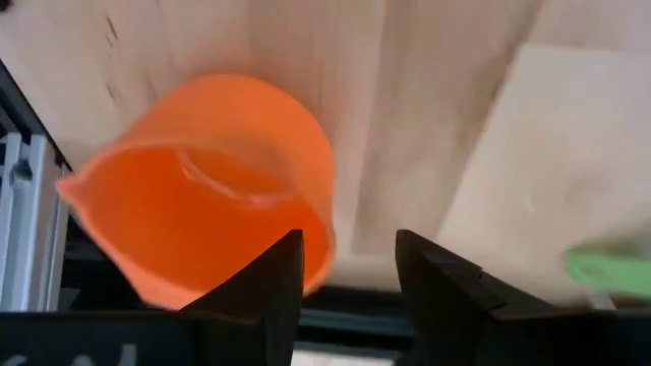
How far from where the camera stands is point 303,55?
11.6 centimetres

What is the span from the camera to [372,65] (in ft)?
0.38

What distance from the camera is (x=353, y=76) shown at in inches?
4.72

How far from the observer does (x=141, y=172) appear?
12.6 centimetres

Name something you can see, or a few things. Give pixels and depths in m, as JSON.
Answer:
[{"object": "orange cup", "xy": [208, 178], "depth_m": 0.155}]

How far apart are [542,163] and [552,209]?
1.27 inches

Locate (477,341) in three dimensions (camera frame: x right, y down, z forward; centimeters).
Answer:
(3.0, 2.9, 6.2)

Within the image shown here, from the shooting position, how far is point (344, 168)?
150mm

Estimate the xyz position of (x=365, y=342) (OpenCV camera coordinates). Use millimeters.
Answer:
(30, 108, 229)

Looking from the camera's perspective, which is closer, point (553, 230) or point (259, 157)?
point (259, 157)

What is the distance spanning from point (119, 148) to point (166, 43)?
0.164ft

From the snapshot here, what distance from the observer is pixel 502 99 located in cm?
12.0

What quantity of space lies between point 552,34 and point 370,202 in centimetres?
9.6

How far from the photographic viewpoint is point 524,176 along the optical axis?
14.4 cm

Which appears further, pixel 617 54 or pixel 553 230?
pixel 553 230

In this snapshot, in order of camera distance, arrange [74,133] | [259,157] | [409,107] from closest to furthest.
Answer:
[259,157]
[409,107]
[74,133]

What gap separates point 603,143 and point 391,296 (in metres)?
0.14

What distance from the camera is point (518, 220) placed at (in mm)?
163
